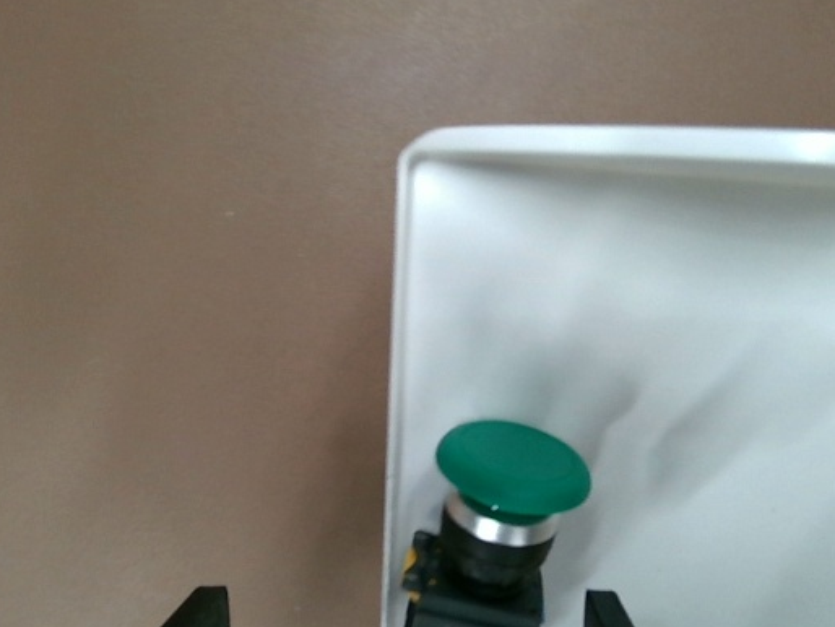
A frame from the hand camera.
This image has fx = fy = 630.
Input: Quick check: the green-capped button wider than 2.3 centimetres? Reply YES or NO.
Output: YES
